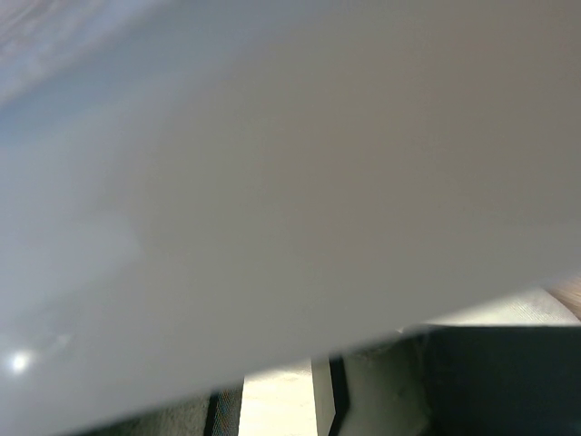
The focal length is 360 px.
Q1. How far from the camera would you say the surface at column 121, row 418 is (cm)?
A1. 4 centimeters

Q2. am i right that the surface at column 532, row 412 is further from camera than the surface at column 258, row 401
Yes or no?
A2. no

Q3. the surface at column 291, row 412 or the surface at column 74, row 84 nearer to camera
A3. the surface at column 74, row 84

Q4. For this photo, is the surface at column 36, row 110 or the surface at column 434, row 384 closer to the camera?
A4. the surface at column 434, row 384

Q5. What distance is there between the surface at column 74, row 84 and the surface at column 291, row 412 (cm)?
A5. 21 centimeters

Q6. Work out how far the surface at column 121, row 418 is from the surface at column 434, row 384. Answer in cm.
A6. 3 centimeters

